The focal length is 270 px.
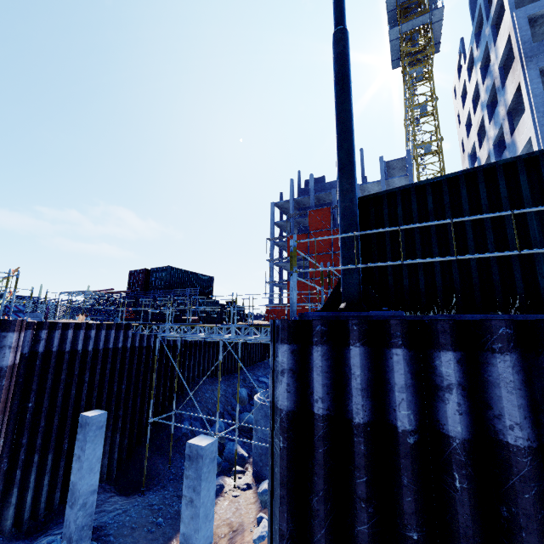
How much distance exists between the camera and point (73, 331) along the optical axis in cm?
1253

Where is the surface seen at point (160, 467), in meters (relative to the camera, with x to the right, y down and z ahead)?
(-5.78, 10.09, 14.06)

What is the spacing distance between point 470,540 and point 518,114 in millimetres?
28934

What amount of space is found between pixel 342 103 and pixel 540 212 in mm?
3656

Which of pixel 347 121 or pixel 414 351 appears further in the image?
pixel 347 121

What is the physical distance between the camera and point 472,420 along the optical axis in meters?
2.94

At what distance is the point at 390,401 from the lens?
10.7 ft

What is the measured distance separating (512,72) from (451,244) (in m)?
23.2

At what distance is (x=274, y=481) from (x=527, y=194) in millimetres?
5627

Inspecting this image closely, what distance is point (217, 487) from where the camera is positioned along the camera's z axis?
469 inches

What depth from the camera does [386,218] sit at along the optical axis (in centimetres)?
533

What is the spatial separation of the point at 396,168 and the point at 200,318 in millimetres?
49812

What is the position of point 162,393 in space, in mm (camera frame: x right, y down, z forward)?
(-6682, 7462, 16641)

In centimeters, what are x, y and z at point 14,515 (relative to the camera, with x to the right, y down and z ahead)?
(-969, 918, 1025)

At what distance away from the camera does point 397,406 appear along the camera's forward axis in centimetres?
317

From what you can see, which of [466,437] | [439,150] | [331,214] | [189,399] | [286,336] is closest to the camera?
[466,437]

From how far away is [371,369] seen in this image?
11.4 feet

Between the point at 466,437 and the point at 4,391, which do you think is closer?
the point at 466,437

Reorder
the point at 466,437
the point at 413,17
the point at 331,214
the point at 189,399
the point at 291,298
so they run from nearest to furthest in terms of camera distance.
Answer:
the point at 466,437 < the point at 291,298 < the point at 189,399 < the point at 413,17 < the point at 331,214

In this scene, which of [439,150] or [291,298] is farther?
[439,150]

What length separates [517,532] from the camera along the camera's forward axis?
101 inches

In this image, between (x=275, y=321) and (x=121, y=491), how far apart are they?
49.7 feet

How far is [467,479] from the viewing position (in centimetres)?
279
